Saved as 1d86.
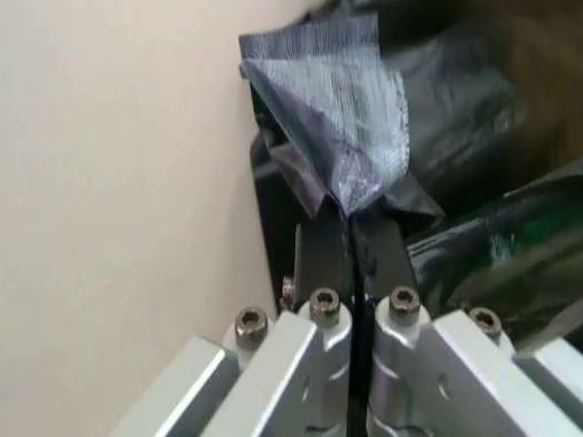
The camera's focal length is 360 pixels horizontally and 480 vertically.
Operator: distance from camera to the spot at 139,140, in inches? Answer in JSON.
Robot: {"estimate_in": 13.5}
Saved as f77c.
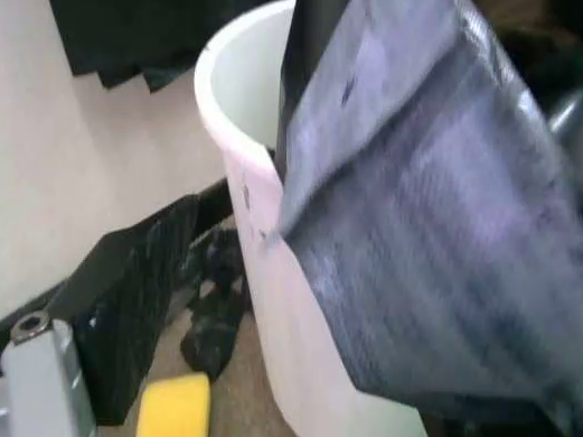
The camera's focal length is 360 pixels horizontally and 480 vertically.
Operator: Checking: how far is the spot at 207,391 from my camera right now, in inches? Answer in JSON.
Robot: {"estimate_in": 14.7}
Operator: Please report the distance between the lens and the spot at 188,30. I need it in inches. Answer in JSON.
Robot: {"estimate_in": 14.9}
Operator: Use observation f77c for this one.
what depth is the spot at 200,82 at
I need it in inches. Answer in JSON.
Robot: {"estimate_in": 9.5}
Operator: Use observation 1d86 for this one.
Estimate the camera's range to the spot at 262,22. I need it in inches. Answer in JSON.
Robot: {"estimate_in": 13.9}
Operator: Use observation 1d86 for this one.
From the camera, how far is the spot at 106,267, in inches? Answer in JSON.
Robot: {"estimate_in": 14.0}
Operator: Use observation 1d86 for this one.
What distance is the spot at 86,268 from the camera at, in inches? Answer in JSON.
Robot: {"estimate_in": 13.8}
